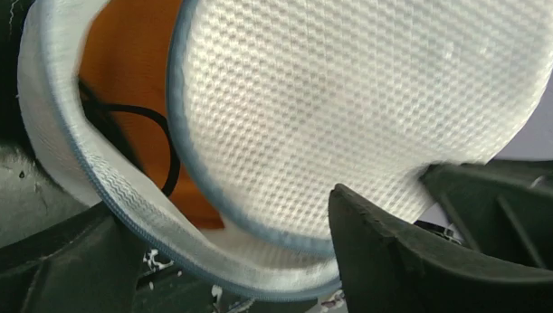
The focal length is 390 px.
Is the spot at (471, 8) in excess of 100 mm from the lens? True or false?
true
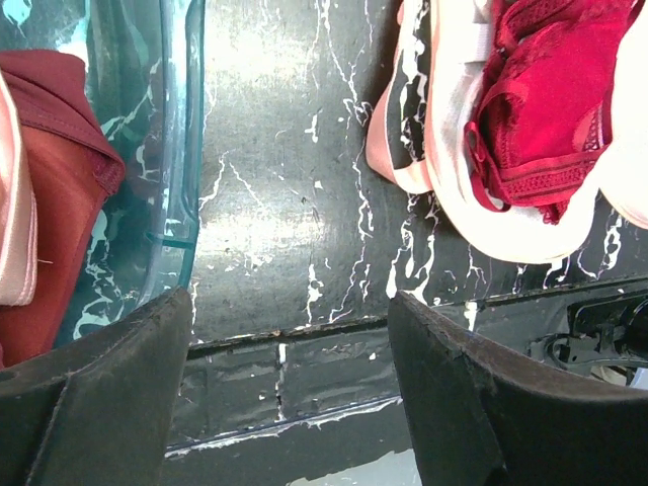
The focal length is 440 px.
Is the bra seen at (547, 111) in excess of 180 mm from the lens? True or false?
true
